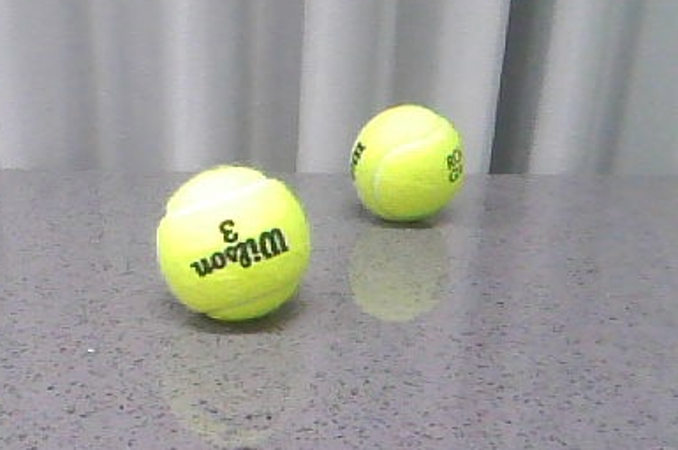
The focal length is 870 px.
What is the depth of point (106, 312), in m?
0.390
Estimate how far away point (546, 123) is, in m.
0.615
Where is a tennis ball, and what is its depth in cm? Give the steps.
Location: (407, 153)
Endpoints: (406, 106), (406, 220)
Span in the image = 220 - 106 = 114 px
True span ≈ 6.3 cm
Depth = focal length * true span / span in the image = 870 * 6.3 / 114 = 48.1 cm
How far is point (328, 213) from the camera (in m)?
0.532
